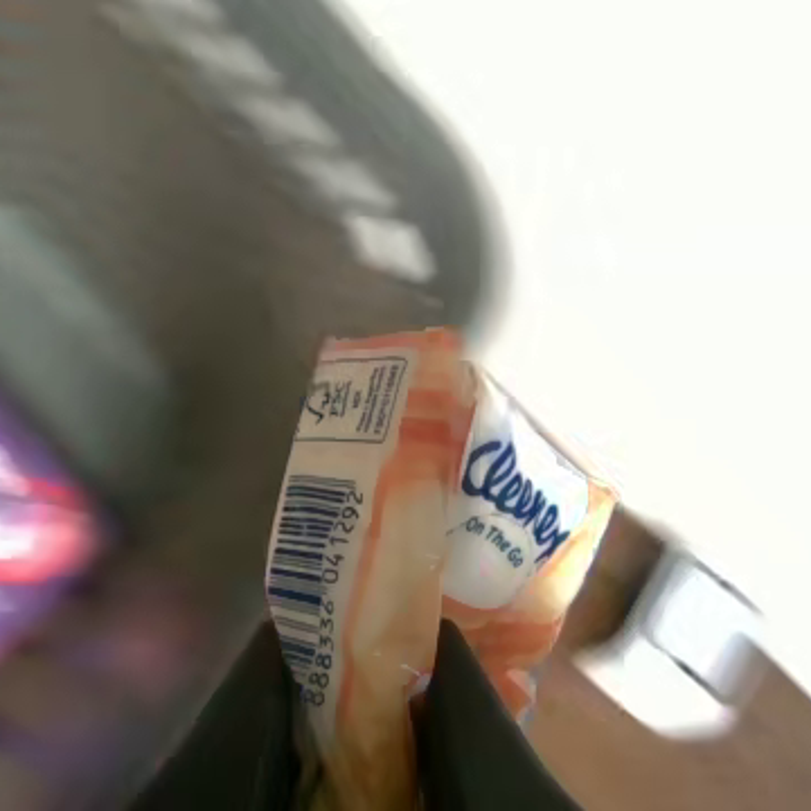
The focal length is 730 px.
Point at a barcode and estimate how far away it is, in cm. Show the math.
Position in the image: (318, 496)
Edge pixels: (290, 668), (322, 477)
Size in the image = sqrt((322 - 290)^2 + (668 - 477)^2) = 194 px
True size: about 2.0 cm
Depth = focal length * true size / size in the image = 730 * 2.0 / 194 = 7.5 cm
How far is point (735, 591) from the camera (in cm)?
71.2
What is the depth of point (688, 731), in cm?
66.9
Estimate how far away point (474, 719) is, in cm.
6.7
